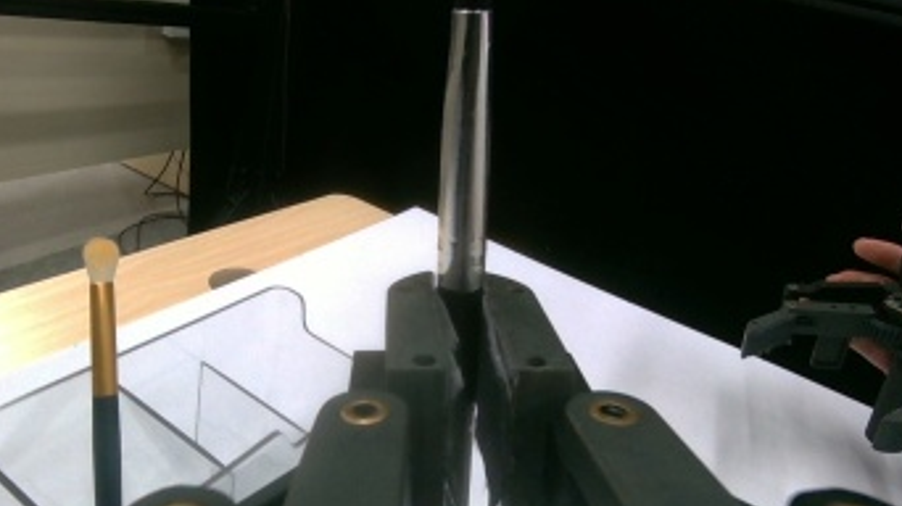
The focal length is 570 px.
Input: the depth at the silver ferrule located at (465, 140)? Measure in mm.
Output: Approximately 91 mm
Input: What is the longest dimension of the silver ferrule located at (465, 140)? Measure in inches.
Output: Approximately 1.7 in
